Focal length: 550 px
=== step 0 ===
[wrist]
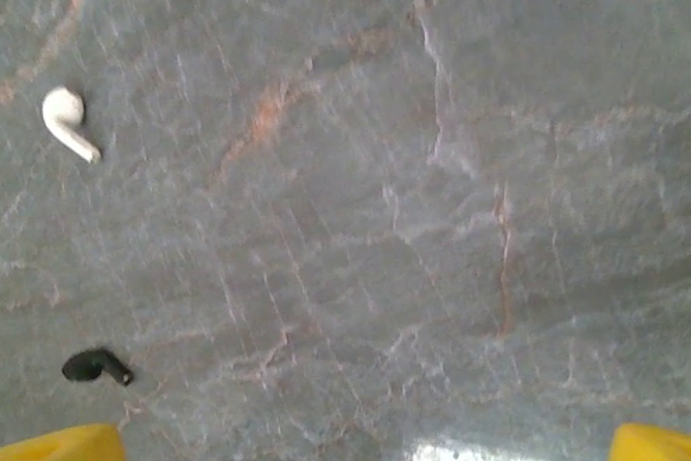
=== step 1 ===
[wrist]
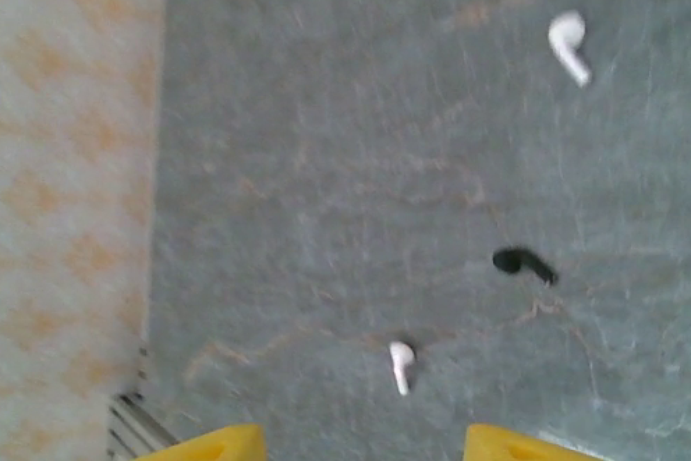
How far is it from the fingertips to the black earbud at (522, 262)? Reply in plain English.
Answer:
I'd put it at 0.206 meters.
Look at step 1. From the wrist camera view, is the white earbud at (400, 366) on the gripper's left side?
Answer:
no
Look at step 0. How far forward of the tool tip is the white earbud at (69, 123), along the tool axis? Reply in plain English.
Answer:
Around 0.158 meters forward.
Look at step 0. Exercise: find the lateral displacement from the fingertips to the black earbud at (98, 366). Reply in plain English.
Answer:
Should be 0.121 meters to the left.
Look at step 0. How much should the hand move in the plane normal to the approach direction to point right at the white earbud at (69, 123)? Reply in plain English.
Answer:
Correction is 0.124 meters to the left and 0.019 meters up.
